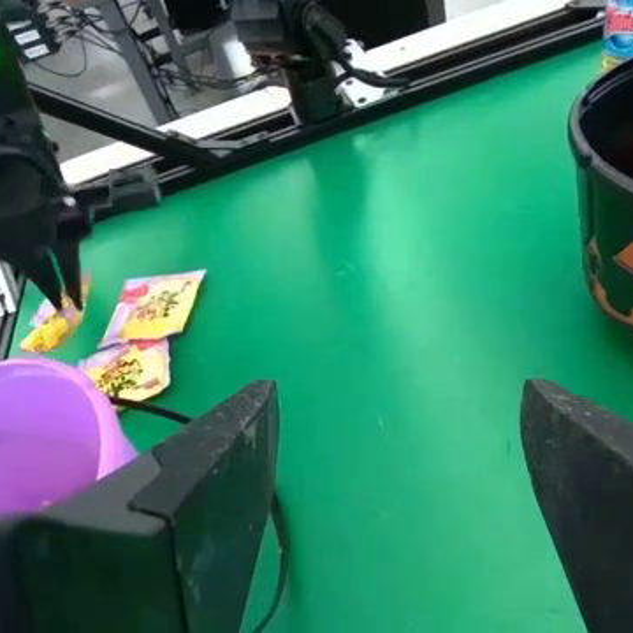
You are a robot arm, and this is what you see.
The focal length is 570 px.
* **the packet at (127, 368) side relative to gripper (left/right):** left
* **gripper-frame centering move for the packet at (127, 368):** 18.4 cm left; 14.3 cm down
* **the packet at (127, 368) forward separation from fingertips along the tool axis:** 31.2 cm
